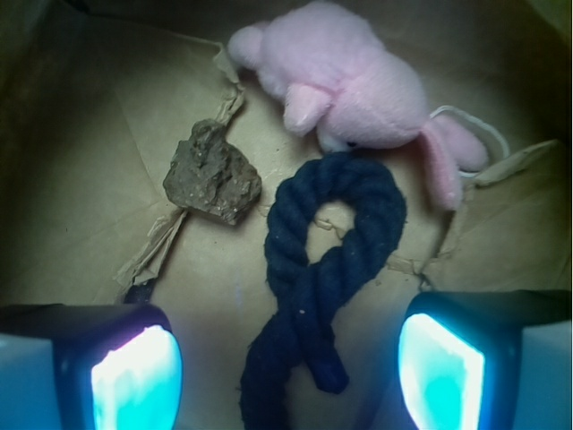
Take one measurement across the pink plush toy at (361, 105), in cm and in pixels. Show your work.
Actual size ≈ 3.9 cm
Edge pixels: (321, 145), (404, 63)
Size in pixels = √((404 - 321)² + (145 - 63)²) = 117 px
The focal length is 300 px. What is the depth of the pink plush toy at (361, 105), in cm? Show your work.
Distance = focal length × actual size / size in pixels = 300 × 3.9 / 117 = 10.0 cm
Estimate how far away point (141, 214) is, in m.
0.124
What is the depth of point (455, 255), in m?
0.107
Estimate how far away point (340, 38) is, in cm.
9.1
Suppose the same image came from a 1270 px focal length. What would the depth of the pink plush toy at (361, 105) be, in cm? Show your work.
Distance = focal length × actual size / size in pixels = 1270 × 3.9 / 117 = 42.3 cm
